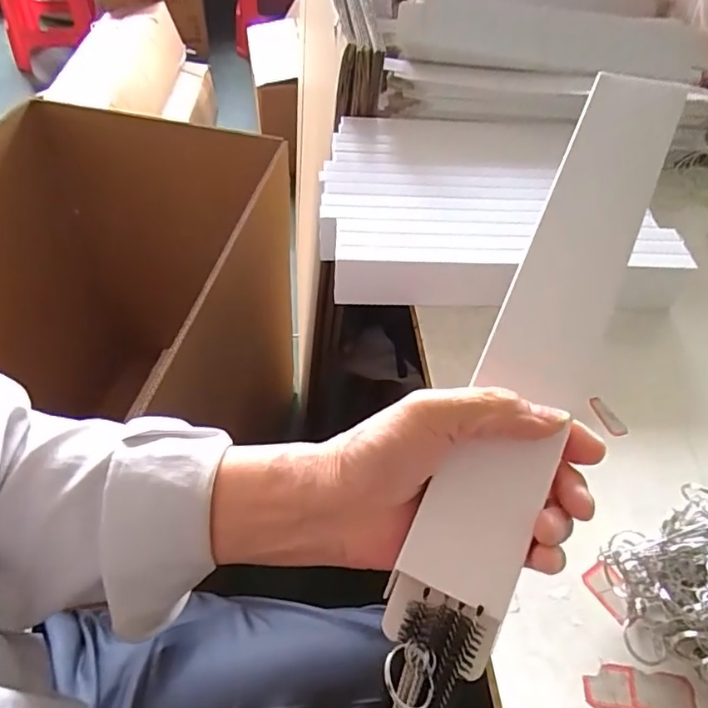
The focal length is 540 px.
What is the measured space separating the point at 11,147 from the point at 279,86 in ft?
2.795

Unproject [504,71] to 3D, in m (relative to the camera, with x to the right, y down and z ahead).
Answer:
(0.162, -0.304, 0.586)

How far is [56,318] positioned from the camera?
1.236 m

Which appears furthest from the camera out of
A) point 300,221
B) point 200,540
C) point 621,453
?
point 300,221

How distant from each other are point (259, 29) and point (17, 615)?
5.923 feet

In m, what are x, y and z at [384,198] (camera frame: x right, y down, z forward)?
(0.028, -0.144, 0.503)

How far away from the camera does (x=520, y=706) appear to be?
0.294 meters

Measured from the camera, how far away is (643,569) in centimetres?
31.5

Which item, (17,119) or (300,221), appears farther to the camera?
(300,221)

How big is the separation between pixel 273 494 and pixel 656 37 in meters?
0.655

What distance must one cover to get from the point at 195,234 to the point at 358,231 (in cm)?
69.3

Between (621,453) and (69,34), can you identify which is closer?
(621,453)

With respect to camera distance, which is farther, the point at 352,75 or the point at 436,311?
the point at 352,75

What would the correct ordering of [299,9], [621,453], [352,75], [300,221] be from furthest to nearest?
[299,9] → [300,221] → [352,75] → [621,453]

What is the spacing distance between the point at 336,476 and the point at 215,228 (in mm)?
891

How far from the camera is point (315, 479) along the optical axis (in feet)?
0.847

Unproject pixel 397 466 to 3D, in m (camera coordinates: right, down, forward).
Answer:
(0.020, 0.051, 0.244)

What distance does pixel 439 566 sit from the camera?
9.58 inches

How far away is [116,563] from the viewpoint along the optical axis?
278mm

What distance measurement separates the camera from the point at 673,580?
30.1cm

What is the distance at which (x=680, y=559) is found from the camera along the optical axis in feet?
1.009

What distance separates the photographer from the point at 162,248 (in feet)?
3.637

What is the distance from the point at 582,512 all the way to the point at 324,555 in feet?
0.406
